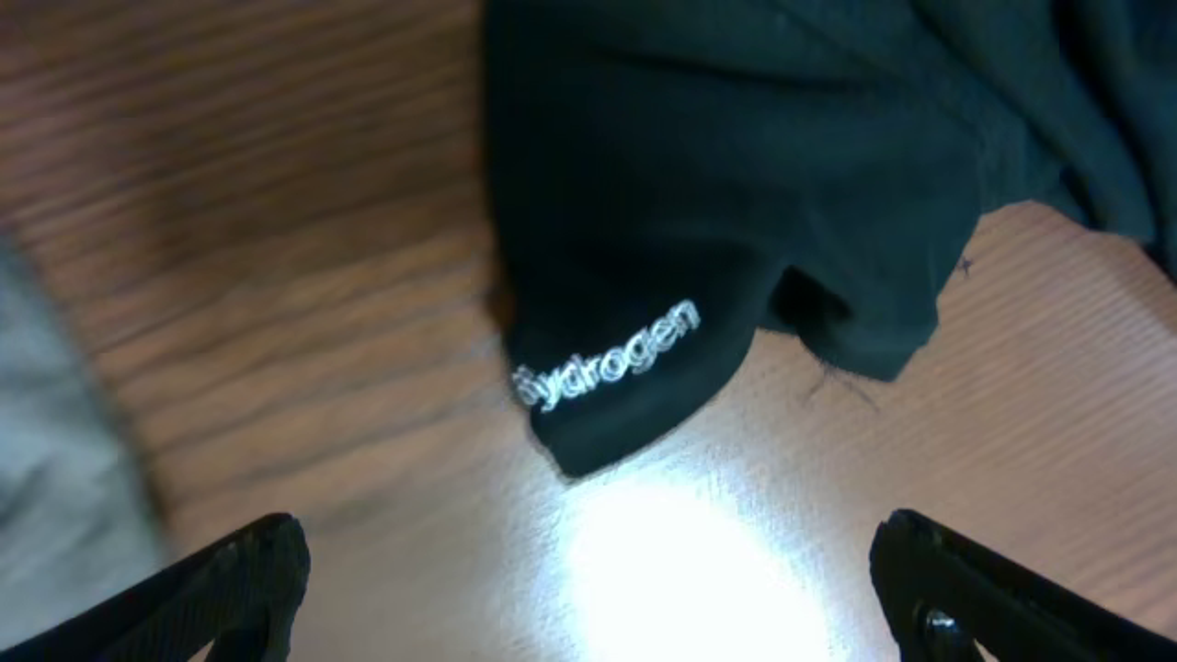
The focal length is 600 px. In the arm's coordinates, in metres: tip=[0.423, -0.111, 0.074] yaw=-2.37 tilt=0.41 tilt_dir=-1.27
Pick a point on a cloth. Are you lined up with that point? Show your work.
Cloth: pixel (758, 153)
Where the gripper would land: (542, 439)
Offset right in the image ~ 0.056 m
Offset up in the image ~ 0.075 m
Image right, in the arm's axes = (cos(yaw), sin(yaw)) = (cos(-2.37), sin(-2.37)) = (-0.717, -0.697)
Image up, in the arm's axes = (-sin(yaw), cos(yaw)) = (0.697, -0.717)
Move = offset right * image right + offset up * image up = 0.056 * (-0.717, -0.697) + 0.075 * (0.697, -0.717) = (0.012, -0.093) m
Target = tip + move = (0.423, -0.111) + (0.012, -0.093) = (0.435, -0.204) m
Distance to move = sqrt(0.012**2 + (-0.093)**2) = 0.094 m
Lined up (within 0.02 m)? 0.094 >= 0.02, so no
